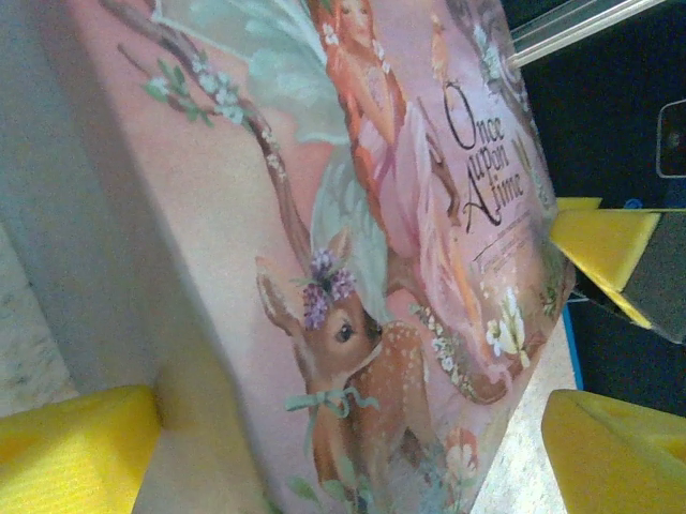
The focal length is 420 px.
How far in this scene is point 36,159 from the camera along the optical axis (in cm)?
8.9

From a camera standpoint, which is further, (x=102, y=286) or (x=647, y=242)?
(x=647, y=242)

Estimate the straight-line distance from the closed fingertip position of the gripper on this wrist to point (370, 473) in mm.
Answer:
15

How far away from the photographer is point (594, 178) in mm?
548

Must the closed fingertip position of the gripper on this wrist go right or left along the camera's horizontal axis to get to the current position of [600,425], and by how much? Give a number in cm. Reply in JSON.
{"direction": "right", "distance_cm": 4.5}

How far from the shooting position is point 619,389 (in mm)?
537

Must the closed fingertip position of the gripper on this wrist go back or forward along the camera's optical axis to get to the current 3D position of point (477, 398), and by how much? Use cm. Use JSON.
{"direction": "forward", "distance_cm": 4.1}

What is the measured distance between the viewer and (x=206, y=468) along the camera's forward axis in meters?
0.085

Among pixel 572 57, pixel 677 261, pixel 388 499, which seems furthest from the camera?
pixel 572 57

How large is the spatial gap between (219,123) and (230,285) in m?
0.030

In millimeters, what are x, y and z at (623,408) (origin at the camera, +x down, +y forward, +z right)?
(29, 79, 54)

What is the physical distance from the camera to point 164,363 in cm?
8.2

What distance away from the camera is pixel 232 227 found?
0.249ft

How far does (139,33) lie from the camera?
0.069 metres

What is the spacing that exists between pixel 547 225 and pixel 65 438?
213mm

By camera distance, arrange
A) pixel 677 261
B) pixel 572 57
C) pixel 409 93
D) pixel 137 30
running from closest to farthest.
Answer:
pixel 137 30, pixel 409 93, pixel 677 261, pixel 572 57

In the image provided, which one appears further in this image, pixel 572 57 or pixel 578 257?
pixel 572 57

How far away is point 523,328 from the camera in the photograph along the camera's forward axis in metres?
0.168

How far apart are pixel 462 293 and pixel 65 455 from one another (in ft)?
0.361

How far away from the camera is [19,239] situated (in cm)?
11.1

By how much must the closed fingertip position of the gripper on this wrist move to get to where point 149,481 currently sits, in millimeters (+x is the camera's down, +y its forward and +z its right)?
(24, 13, -51)

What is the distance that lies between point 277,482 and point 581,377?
0.609 metres

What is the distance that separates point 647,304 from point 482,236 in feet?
0.272

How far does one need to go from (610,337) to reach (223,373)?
0.606 m

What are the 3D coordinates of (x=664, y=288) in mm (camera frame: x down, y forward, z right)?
(13, 172, 134)

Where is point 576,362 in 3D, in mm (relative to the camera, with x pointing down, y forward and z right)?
(145, 566, 319)

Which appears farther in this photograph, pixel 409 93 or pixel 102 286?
pixel 409 93
